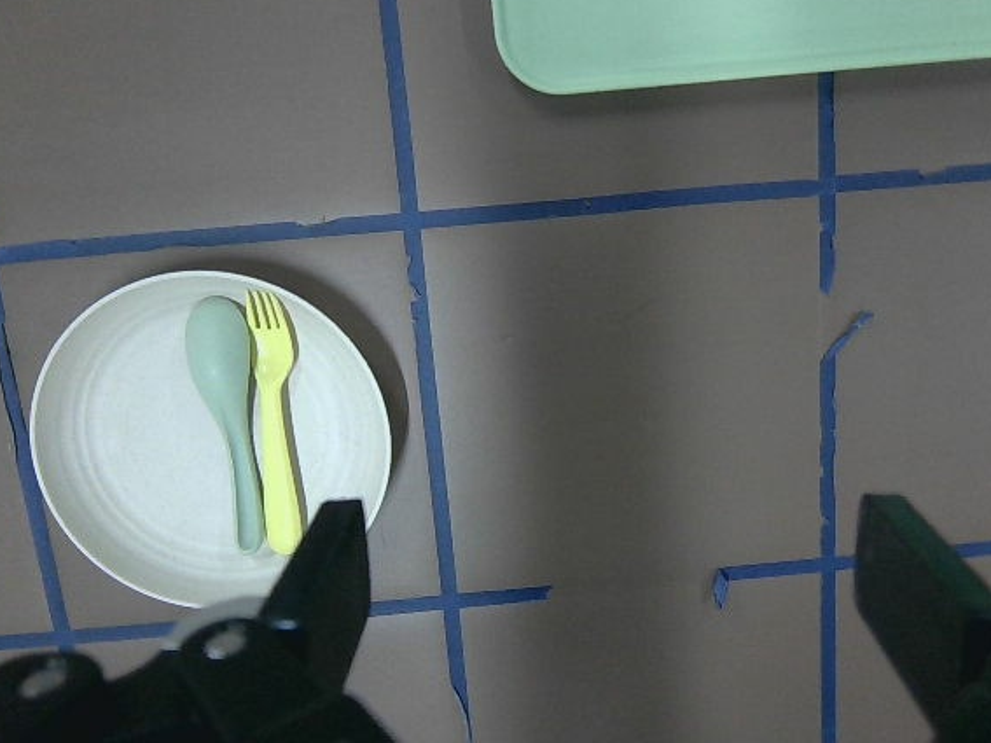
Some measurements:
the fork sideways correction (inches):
7.0 to the left
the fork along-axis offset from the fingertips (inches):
11.8
